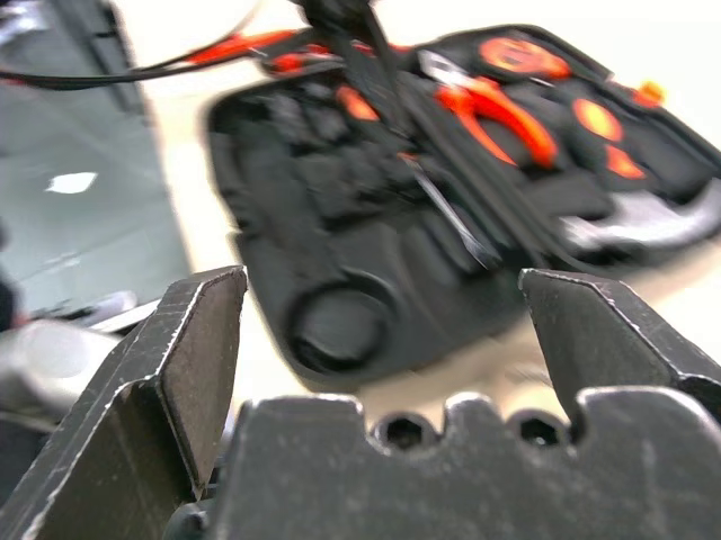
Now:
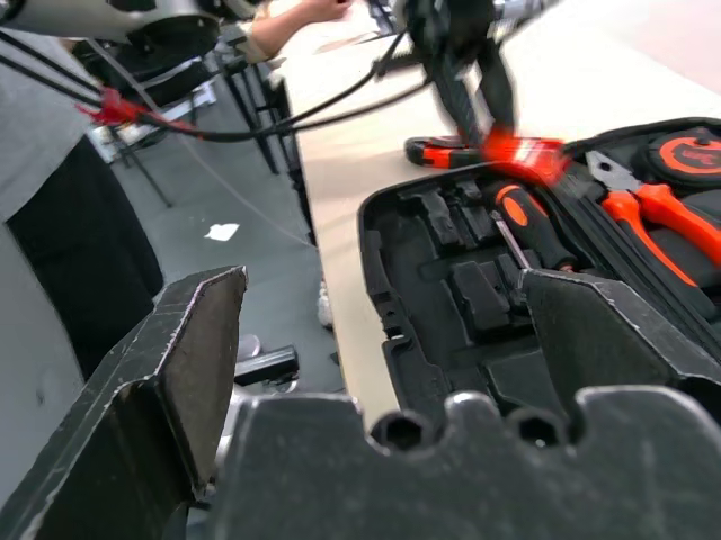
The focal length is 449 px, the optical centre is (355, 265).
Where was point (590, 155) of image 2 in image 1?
[425, 55]
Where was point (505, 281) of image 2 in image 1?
[353, 173]
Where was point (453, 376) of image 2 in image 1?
[305, 260]
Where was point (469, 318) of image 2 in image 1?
[318, 208]
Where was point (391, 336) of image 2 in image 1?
[240, 228]
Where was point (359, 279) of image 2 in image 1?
[210, 184]
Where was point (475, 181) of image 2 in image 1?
[323, 83]
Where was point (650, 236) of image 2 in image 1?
[477, 126]
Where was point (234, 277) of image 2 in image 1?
on the gripper
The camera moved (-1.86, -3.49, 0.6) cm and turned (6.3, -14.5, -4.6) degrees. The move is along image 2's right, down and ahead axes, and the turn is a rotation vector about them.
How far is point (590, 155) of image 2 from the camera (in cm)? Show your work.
In image 1: (425, 55)
Lens distortion: small
Without the rotation = (425, 55) rotated by (-6.3, 14.5, 4.6) degrees = (559, 110)
Disparity in y = 110 - 155 = -45 px
Pixels from centre = 110 - 265 = -155 px
Depth = (focal length × move down - pixels from centre × move ahead) / disparity = (449 × (-3.49) - (-155) × 0.6) / (-45) = (-1567.01 - (-93)) / (-45) = -1474.01 / (-45) = 32.8 cm
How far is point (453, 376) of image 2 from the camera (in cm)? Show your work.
In image 1: (305, 260)
Lens distortion: small
Without the rotation = (305, 260) rotated by (-6.3, 14.5, 4.6) degrees = (418, 310)
Disparity in y = 310 - 376 = -66 px
Pixels from centre = 310 - 265 = 45 px
Depth = (focal length × move down - pixels from centre × move ahead) / disparity = (449 × (-3.49) - 45 × 0.6) / (-66) = (-1567.01 - 27) / (-66) = -1594.01 / (-66) = 24.2 cm
